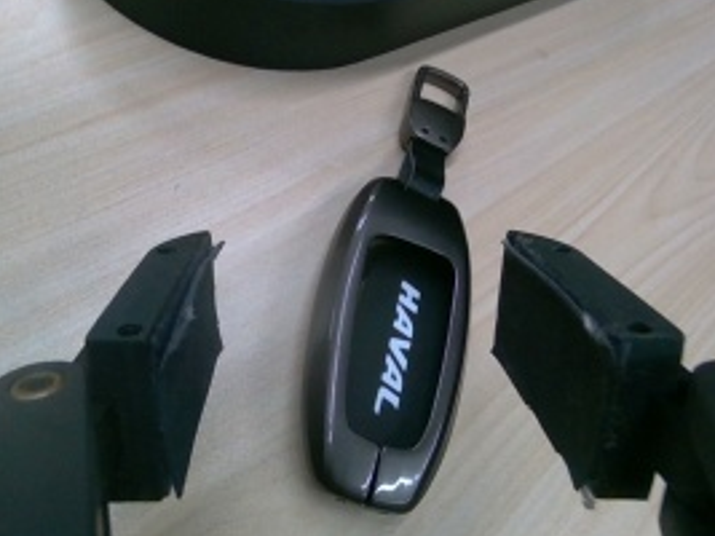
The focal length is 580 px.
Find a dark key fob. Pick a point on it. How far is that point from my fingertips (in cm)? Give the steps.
Where the fingertips would meet: pixel (352, 277), depth ≈ 11.4 cm
Dark key fob: pixel (392, 304), depth ≈ 15.2 cm
Forward = object depth - fingertip depth = 15.2 - 11.4 = 3.8 cm
Right of the fingertips ≈ 1.4 cm
Down from the fingertips ≈ 1.0 cm
Distance = √(forward² + right² + down²) = √(3.8² + 1.4² + 1.0²) = 4.2 cm
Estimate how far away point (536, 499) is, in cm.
15.2
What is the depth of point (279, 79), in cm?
19.7
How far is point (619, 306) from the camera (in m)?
0.08
